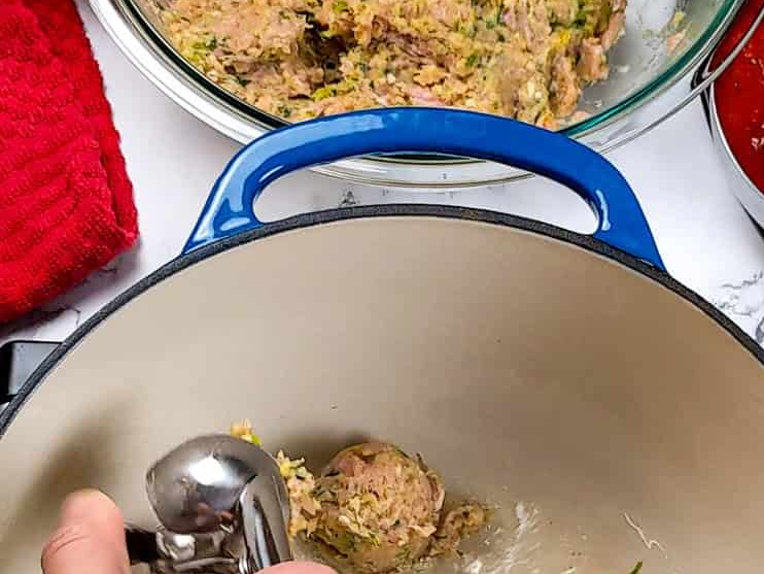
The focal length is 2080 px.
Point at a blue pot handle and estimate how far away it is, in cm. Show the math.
Pixel: (423, 142)
Edge pixels: (231, 161), (624, 179)
Size in the image = √((624 − 231)² + (179 − 161)²) = 393 px
Actual size ≈ 11.4 cm
Depth = focal length × actual size / size in the image = 2080 × 11.4 / 393 = 60.3 cm
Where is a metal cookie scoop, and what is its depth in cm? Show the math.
Pixel: (213, 512)
Edge pixels: (149, 564), (274, 463)
Size in the image = √((274 − 149)² + (564 − 463)²) = 161 px
Actual size ≈ 4.7 cm
Depth = focal length × actual size / size in the image = 2080 × 4.7 / 161 = 60.7 cm
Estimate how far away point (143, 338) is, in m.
0.608
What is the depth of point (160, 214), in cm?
74.7
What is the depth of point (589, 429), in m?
0.685
